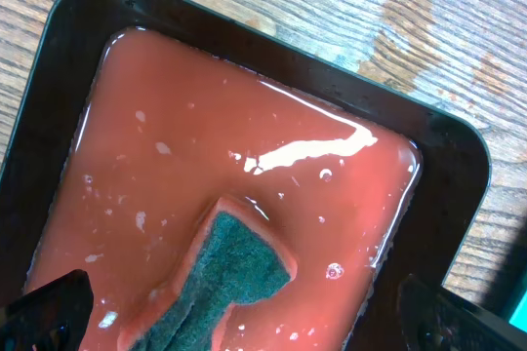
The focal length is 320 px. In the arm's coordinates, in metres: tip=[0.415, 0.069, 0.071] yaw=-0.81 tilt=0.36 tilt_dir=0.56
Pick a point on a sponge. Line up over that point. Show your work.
Sponge: pixel (237, 268)
Spot straight below the gripper: (235, 243)
Error right in the picture ~ 0.000 m
Error up in the picture ~ -0.011 m
Picture right, in the arm's axes = (cos(yaw), sin(yaw)) = (cos(-0.81), sin(-0.81)) = (0.689, -0.724)
Picture up, in the arm's axes = (-sin(yaw), cos(yaw)) = (0.724, 0.689)
Move = error right * picture right + error up * picture up = 0.000 * (0.689, -0.724) + (-0.011) * (0.724, 0.689) = (-0.008, -0.008) m
New position = tip + move = (0.415, 0.069) + (-0.008, -0.008) = (0.407, 0.061) m
Length of the move = sqrt((-0.008)**2 + (-0.008)**2) = 0.011 m
Lined up before the move (within 0.02 m)? 0.011 < 0.02, so yes
